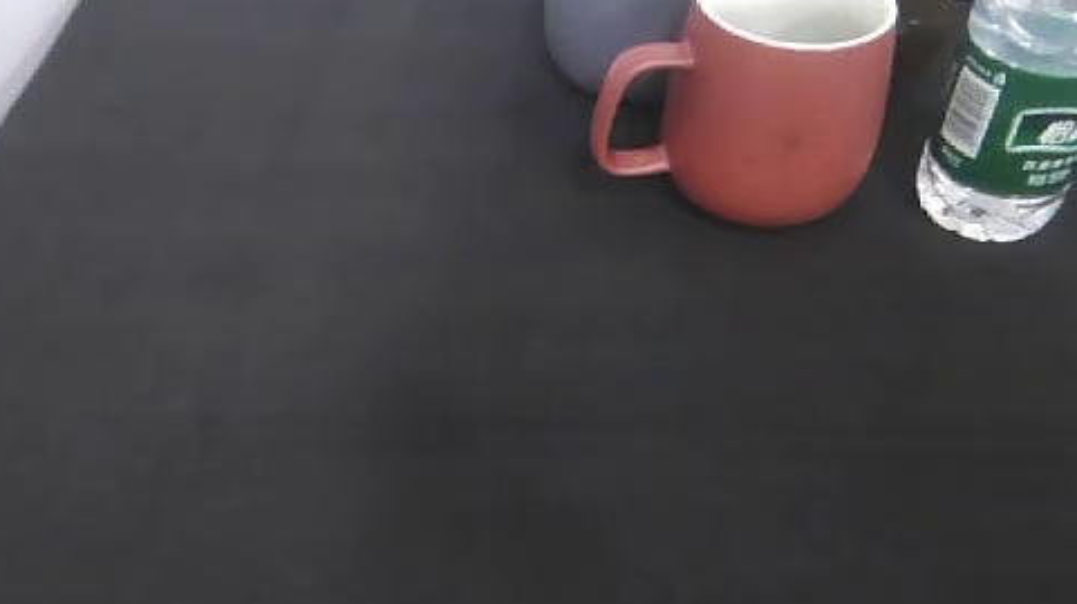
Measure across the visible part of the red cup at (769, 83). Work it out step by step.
True size ≈ 9.1 cm
Endpoints: (665, 43), (880, 127)
Apparent size = sqrt((880 - 665)^2 + (127 - 43)^2) = 231 px
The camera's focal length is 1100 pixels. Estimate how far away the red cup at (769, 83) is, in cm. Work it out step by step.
Distance = focal length * true size / apparent size = 1100 * 9.1 / 231 = 43.3 cm
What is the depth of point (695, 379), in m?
0.402
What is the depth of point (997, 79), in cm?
41.2
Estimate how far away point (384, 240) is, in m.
0.455
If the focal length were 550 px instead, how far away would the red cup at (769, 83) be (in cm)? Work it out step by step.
Distance = focal length * true size / apparent size = 550 * 9.1 / 231 = 21.7 cm
